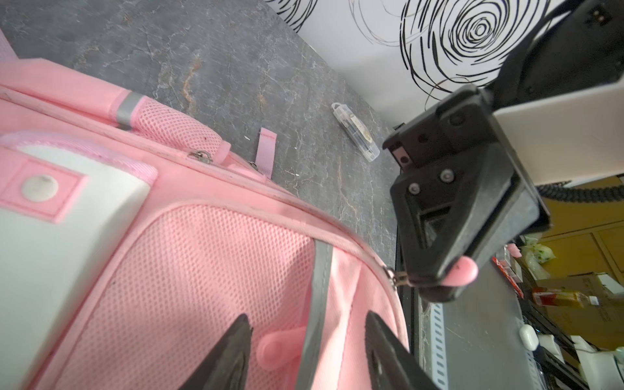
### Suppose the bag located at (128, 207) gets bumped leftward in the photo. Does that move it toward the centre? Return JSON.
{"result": "no"}

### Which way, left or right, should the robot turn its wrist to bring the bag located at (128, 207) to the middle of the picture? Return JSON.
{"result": "left"}

